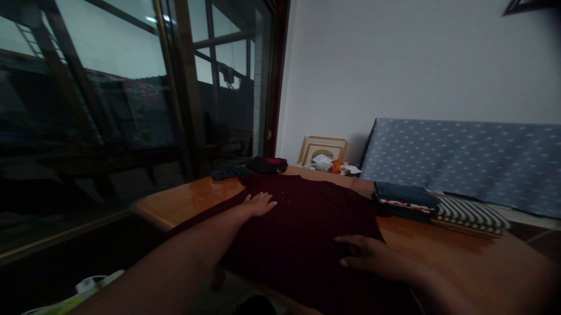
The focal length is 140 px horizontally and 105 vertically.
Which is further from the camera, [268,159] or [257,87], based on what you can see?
[257,87]

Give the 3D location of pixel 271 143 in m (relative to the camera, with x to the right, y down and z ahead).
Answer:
(-0.112, -0.272, 1.564)

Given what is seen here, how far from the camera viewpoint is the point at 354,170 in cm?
132.4

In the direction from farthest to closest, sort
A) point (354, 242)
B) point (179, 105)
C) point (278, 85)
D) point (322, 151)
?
1. point (322, 151)
2. point (278, 85)
3. point (179, 105)
4. point (354, 242)

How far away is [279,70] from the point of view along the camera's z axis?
128.2cm

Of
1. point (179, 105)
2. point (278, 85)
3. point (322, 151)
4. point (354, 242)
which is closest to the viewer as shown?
point (354, 242)

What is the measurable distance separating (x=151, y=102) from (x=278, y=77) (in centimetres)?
162.2

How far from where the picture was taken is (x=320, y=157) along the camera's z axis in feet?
5.17

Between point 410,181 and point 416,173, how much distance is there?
0.361 ft

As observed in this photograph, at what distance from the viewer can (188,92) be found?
70.1 cm

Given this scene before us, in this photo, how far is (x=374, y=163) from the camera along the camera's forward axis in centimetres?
128.3

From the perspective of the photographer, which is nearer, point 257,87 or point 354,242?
point 354,242

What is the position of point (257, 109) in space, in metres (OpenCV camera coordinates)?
(-0.273, -0.760, 1.536)

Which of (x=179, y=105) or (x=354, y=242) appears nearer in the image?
(x=354, y=242)

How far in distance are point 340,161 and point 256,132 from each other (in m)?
1.04

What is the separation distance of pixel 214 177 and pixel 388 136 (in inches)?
54.15

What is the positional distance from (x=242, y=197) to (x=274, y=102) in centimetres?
130.8

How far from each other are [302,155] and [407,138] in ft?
3.25

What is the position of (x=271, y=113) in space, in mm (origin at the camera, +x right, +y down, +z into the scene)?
(-111, -665, 1451)

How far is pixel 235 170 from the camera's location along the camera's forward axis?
81.3 centimetres

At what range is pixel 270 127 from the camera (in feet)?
4.98

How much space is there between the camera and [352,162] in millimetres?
1464

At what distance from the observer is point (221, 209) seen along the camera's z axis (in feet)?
1.54
